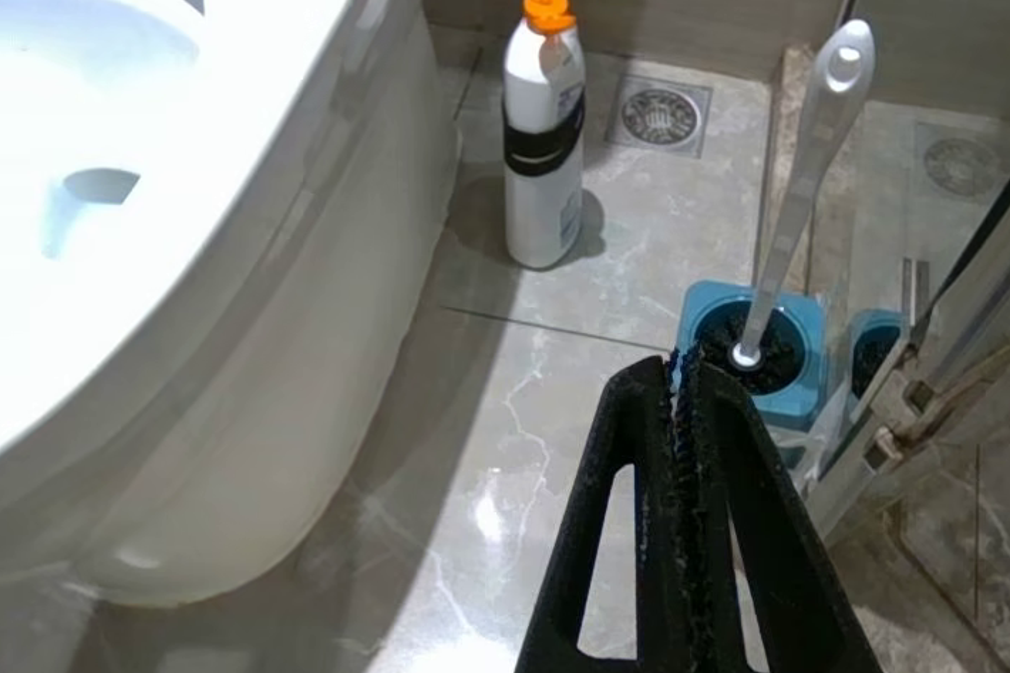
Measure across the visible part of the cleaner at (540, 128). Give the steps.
Real size ~ 6.2 cm
Opposite edges: (504, 128), (582, 128)
Size in pixels = 582 - 504 = 78 px
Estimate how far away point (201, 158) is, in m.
0.398
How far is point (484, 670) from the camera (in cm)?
68.7
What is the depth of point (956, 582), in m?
0.704
